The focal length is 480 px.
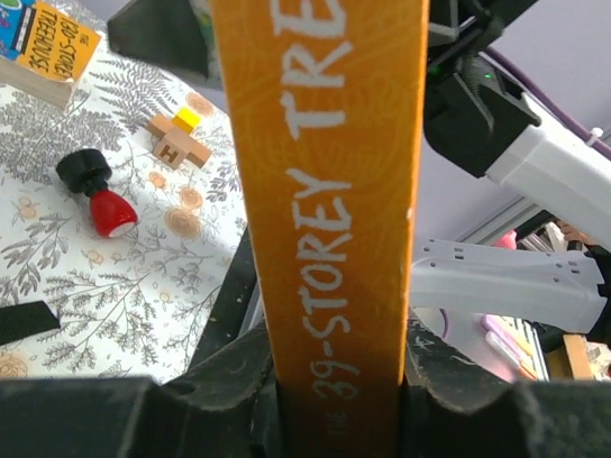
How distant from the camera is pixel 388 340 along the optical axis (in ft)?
0.252

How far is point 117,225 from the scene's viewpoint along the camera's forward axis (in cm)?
44.1

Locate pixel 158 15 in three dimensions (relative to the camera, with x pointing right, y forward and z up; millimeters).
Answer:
(-61, 212, 91)

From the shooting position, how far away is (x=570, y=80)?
59.9 centimetres

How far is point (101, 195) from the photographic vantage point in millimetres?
443

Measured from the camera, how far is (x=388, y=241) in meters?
0.066

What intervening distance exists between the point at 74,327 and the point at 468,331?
0.584 metres

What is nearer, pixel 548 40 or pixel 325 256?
pixel 325 256

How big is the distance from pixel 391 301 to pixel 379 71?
0.034 m

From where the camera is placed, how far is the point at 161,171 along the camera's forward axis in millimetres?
544

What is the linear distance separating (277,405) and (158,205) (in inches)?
18.08

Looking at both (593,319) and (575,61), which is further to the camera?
(575,61)

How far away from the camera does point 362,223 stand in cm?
6.5

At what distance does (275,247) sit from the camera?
2.71 inches

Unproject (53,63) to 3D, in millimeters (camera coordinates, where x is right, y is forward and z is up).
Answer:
(-249, 506, 164)

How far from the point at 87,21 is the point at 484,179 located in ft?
1.894

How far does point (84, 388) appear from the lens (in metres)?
0.035

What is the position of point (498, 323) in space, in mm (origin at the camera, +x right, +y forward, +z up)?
(337, 812, -166)

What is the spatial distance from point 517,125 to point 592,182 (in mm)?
80

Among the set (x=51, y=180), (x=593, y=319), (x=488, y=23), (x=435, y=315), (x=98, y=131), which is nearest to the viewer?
(x=488, y=23)

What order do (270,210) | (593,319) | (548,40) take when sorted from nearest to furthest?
(270,210) → (593,319) → (548,40)

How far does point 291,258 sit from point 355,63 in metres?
0.029
